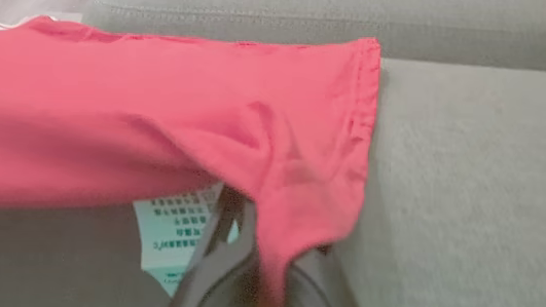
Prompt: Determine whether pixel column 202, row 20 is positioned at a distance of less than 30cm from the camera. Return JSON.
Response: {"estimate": false}

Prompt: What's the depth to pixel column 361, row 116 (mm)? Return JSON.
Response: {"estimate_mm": 280}

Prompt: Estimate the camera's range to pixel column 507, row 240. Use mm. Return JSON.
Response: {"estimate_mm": 230}

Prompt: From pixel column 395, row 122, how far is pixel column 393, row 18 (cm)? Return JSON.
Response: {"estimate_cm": 23.6}

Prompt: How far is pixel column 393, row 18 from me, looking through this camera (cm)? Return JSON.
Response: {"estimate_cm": 49.7}

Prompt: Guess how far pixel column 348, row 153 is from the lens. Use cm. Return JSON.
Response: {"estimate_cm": 25.5}

